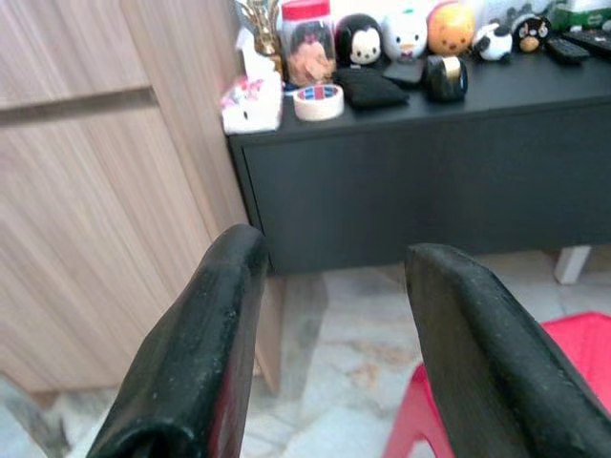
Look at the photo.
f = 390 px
What distance separates the spot at pixel (358, 93) from the camera?
1. 101.4 centimetres 2. 71.7 centimetres
2

Which of the spot at pixel (562, 298) and the spot at pixel (355, 115) is the camera farther from?
1. the spot at pixel (562, 298) 2. the spot at pixel (355, 115)
1

Check which of the spot at pixel (209, 155) and the spot at pixel (300, 119) is farther from the camera.
1. the spot at pixel (209, 155) 2. the spot at pixel (300, 119)
2

